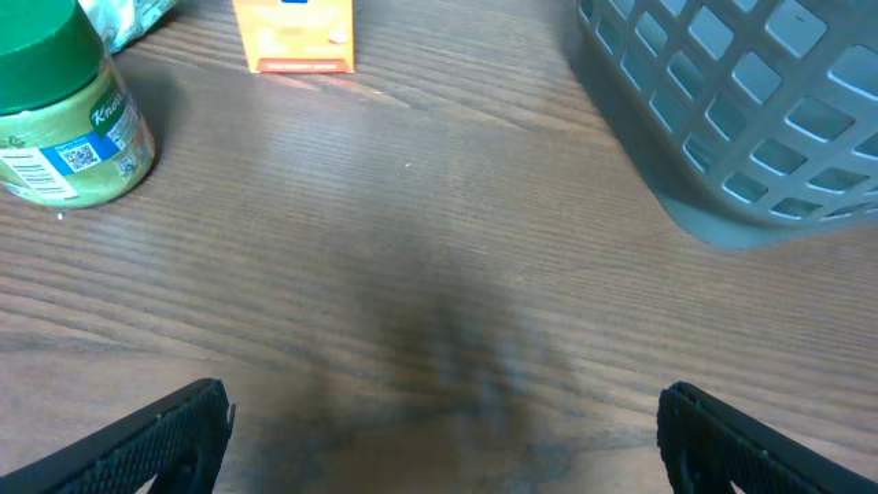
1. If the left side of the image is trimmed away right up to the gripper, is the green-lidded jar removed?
Yes
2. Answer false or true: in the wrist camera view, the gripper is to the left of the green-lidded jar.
False
